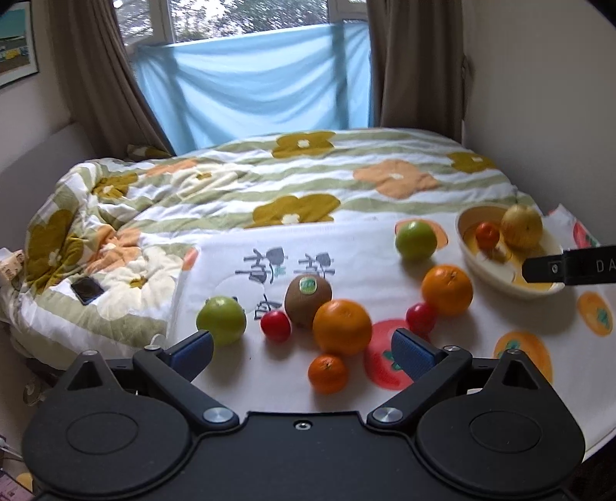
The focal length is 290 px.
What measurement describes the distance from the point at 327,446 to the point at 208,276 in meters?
0.36

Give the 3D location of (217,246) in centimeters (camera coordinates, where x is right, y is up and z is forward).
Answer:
(-13.2, 3.3, 42.9)

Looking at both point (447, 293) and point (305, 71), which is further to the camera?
point (305, 71)

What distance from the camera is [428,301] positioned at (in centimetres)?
29.2

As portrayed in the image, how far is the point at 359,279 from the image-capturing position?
1.170 ft

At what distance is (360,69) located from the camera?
4.329 feet

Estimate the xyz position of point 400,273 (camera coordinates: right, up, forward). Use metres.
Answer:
(0.125, -0.008, 0.356)

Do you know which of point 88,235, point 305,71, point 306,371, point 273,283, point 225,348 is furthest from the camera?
point 305,71

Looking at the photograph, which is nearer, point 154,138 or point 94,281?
point 94,281

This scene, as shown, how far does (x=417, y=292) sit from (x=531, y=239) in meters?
0.21

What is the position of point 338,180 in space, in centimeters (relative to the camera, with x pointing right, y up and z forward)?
(11.4, 28.1, 90.5)

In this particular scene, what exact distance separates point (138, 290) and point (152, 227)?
30.6 cm

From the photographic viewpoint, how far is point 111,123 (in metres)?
1.26

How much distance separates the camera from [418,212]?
769 mm

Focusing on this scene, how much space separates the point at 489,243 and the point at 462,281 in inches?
5.18

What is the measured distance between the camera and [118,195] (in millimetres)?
953

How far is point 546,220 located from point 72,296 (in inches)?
46.58

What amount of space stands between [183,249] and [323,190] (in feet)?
1.51

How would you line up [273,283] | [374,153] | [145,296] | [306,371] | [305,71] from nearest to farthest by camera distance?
[306,371] → [273,283] → [145,296] → [374,153] → [305,71]

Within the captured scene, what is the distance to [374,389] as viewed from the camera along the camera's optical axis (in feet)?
0.82

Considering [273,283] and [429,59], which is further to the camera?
[429,59]

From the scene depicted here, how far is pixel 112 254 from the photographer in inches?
30.24

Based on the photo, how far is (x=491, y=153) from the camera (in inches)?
44.22
